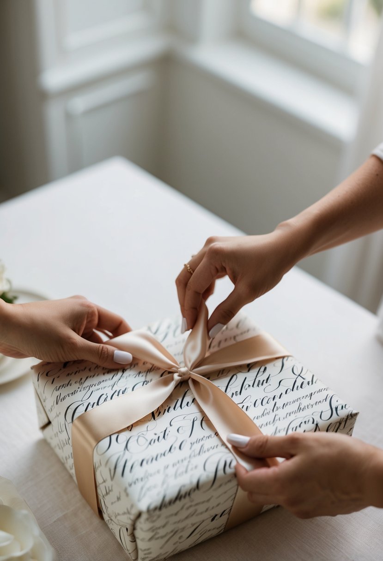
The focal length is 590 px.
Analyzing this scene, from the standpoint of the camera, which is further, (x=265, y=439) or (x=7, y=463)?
(x=7, y=463)

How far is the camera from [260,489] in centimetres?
63

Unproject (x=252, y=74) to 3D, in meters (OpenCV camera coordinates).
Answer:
(0.19, -0.65, 1.83)

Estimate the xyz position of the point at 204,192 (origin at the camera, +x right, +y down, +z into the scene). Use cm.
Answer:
(5, -33, 217)

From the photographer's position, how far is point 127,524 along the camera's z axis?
24.8 inches

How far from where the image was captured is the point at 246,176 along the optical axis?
1.96 meters

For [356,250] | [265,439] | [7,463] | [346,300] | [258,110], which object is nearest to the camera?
[265,439]

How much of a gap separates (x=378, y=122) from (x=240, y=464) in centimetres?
103

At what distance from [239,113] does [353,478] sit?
4.72 feet

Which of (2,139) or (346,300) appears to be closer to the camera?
(346,300)

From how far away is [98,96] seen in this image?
1900 mm

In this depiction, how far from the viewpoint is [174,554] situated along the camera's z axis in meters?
0.70

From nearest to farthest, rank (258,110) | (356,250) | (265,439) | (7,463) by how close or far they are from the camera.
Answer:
(265,439) < (7,463) < (356,250) < (258,110)

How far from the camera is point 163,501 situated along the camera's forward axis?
0.60 m

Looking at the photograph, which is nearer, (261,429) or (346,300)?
(261,429)

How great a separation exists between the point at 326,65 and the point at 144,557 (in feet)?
5.20

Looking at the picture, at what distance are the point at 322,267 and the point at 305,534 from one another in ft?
4.08

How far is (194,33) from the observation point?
6.32ft

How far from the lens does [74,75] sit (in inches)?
70.0

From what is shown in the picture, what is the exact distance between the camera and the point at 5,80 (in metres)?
1.93

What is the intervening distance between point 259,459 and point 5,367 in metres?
0.44

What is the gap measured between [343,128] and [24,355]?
1172 millimetres

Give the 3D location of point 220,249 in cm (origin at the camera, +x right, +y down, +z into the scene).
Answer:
(4, -4, 85)
